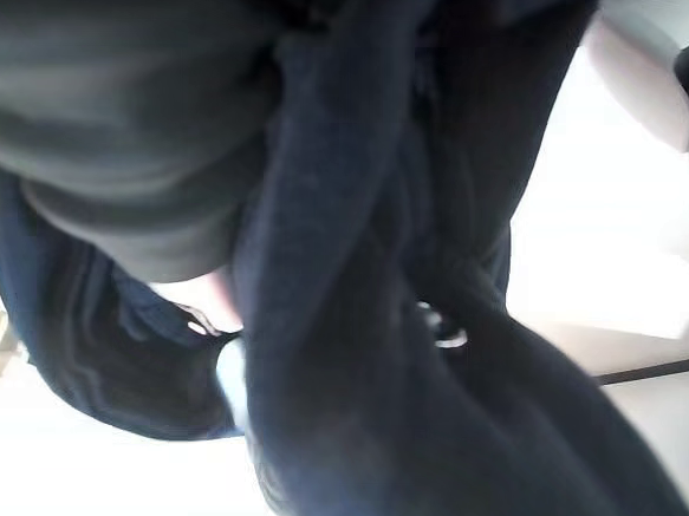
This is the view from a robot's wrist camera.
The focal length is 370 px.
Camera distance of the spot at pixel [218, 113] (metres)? 0.062 meters.
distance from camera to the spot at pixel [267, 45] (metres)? It's about 0.061 meters away.
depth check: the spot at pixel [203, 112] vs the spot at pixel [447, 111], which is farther Farther: the spot at pixel [447, 111]
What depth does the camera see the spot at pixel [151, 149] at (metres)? The depth is 0.061 meters.
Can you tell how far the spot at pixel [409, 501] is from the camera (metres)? Roughly 0.064 meters from the viewpoint.
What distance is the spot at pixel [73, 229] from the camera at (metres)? 0.076 meters or so.
